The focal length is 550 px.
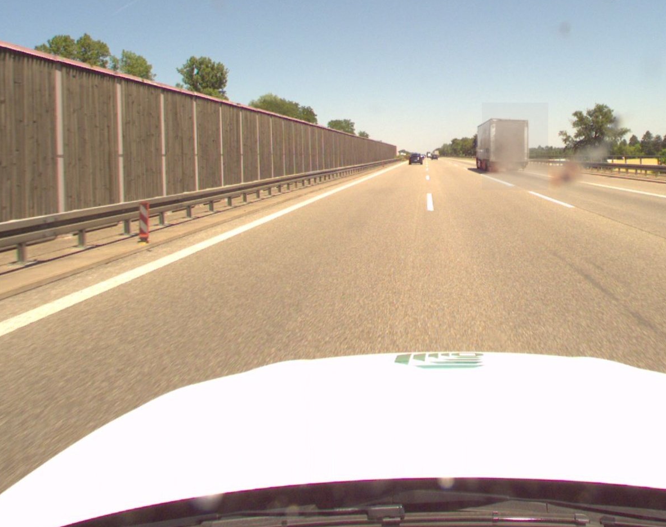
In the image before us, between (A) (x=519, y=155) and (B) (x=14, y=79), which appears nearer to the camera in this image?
(B) (x=14, y=79)

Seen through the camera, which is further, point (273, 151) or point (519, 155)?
point (519, 155)

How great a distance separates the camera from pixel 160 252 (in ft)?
31.1

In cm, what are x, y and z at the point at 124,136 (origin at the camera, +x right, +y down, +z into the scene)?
(-456, -288, 1300)

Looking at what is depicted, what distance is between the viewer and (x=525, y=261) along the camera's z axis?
725cm

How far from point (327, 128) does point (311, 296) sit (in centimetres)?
3211

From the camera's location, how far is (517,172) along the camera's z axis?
34.6m

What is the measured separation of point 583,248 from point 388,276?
129 inches

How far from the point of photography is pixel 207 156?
692 inches

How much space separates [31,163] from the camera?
33.9 ft

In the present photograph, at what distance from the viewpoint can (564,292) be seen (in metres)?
5.70

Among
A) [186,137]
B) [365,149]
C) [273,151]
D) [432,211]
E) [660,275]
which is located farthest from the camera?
[365,149]

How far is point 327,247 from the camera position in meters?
9.23

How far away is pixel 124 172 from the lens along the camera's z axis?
43.0 ft

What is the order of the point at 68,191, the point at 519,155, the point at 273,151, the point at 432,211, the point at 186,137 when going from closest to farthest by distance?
1. the point at 68,191
2. the point at 432,211
3. the point at 186,137
4. the point at 273,151
5. the point at 519,155

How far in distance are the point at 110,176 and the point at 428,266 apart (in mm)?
8178

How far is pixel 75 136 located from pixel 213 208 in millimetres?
4277

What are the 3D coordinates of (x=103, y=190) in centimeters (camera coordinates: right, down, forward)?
(-464, -158, 1238)

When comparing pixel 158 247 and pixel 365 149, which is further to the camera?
pixel 365 149

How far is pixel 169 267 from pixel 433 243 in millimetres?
3953

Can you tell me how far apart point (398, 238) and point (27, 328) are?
5.64m

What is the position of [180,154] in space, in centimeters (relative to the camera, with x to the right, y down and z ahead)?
(-407, -299, 1570)

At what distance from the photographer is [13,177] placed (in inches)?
391
